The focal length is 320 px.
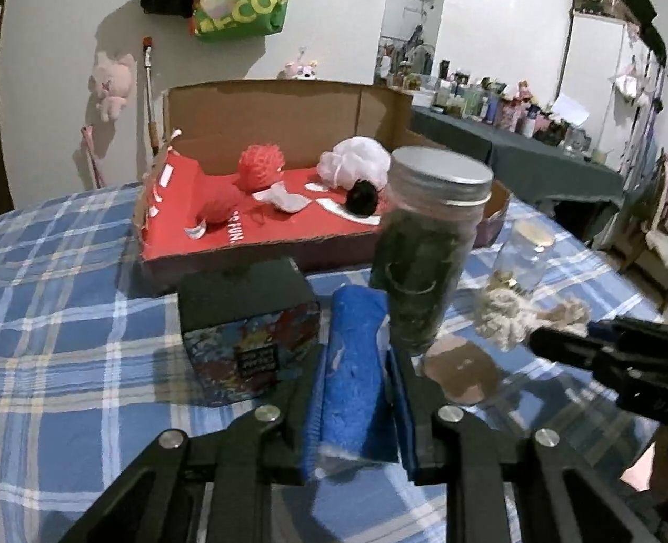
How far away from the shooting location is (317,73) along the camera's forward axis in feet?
3.801

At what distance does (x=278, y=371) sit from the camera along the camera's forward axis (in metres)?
0.171

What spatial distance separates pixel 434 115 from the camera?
3.636 ft

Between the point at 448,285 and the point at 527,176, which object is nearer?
the point at 448,285

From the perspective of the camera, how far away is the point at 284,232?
1.033 ft

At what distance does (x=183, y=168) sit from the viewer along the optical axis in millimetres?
373

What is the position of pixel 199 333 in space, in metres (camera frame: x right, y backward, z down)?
(-0.060, -0.133, 0.027)

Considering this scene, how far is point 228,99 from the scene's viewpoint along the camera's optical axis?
38.1cm

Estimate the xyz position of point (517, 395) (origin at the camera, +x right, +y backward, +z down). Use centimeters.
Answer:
(12.4, -18.3, 8.6)

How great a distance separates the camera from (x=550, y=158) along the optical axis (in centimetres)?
92.3

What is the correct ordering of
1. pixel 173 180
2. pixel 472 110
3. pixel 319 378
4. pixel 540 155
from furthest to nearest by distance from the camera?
1. pixel 472 110
2. pixel 540 155
3. pixel 173 180
4. pixel 319 378

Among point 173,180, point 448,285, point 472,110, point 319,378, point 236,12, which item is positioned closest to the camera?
point 319,378

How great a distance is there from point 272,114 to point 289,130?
3.6 centimetres

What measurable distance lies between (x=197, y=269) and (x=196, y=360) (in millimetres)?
105

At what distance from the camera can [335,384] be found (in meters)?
0.105

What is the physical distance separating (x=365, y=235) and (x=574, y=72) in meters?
2.173

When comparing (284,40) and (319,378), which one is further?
(284,40)

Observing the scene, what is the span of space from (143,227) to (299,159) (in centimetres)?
31.5

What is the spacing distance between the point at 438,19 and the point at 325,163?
1328 millimetres

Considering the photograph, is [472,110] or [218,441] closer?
[218,441]

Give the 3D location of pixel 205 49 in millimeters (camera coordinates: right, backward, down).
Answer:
(-511, -950, -843)

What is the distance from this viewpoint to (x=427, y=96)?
1254 millimetres

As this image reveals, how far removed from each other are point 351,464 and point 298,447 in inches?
3.76
